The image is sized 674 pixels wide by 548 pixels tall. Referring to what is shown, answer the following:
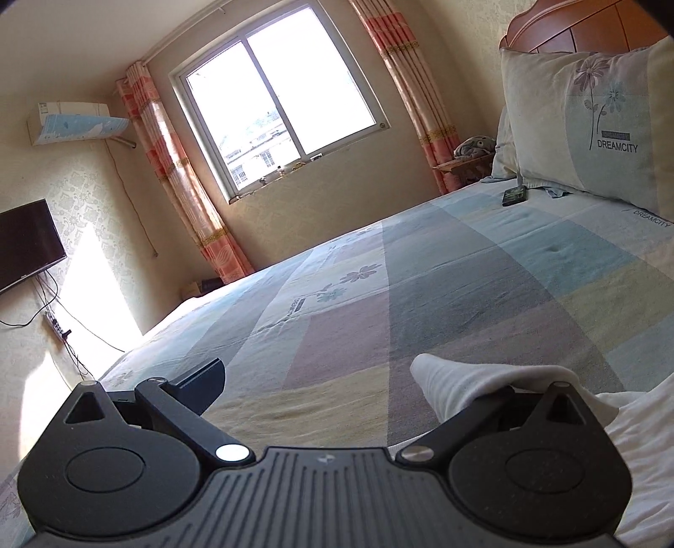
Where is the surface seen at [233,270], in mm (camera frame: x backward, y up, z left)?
(-2427, 154, 746)

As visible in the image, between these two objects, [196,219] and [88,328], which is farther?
[196,219]

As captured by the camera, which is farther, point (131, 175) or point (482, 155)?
point (131, 175)

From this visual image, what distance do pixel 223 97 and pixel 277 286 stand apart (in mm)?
2107

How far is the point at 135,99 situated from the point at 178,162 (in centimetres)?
87.6

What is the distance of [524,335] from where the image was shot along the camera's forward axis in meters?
0.312

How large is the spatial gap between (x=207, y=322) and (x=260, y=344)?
1.546 feet

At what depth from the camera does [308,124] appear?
7.243 feet

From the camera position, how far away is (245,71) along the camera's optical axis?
2084 mm

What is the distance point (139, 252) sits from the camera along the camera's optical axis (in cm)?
219.6

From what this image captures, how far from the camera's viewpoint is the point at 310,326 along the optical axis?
0.622 metres

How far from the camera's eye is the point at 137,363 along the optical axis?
948 millimetres

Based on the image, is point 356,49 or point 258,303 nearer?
point 258,303

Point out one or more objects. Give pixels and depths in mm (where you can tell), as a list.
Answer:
- wall TV [25,249]
- phone [513,195]: 796 mm
- pillow [590,126]
- white sleeve [468,379]
- wooden headboard [590,25]
- patchwork bedsheet [421,295]: 528 mm

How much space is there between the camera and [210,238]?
2.372 m

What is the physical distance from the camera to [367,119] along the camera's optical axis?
2126 millimetres

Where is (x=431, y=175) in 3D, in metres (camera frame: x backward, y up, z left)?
(-2.096, 0.836, -0.767)

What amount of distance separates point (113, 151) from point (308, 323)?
2.677m
